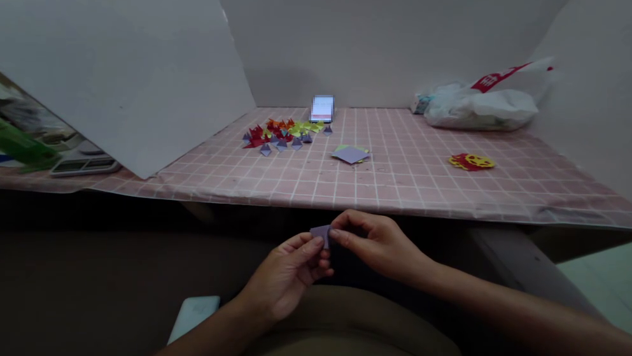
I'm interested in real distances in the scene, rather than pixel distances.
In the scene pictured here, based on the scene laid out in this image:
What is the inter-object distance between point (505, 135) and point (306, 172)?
1.926 ft

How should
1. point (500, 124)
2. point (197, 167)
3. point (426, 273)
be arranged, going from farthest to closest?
point (500, 124) → point (197, 167) → point (426, 273)

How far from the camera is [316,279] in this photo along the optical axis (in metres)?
0.257

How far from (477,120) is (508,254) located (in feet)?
1.613

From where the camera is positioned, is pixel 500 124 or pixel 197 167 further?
pixel 500 124

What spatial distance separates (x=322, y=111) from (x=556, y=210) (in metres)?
0.647

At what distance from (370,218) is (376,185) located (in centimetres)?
18.6

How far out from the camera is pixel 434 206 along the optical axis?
34.4cm

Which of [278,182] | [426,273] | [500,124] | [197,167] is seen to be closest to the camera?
[426,273]

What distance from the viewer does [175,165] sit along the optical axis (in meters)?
0.494

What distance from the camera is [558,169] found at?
0.422 m

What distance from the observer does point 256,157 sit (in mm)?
505

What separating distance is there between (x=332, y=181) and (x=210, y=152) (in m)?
0.358

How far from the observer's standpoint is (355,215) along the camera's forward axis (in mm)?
234

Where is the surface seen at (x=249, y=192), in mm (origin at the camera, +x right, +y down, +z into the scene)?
(-131, 38, 397)

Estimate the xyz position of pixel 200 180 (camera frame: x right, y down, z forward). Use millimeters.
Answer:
(-250, 8, 436)

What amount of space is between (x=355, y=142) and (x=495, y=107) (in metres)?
0.361

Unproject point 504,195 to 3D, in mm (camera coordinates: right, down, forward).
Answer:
(348, 42, 357)

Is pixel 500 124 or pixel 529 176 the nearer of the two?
pixel 529 176

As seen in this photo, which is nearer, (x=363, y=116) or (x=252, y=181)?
(x=252, y=181)

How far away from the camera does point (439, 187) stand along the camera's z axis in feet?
1.257

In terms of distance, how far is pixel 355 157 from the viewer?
0.472 meters

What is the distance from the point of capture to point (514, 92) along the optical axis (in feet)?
1.686
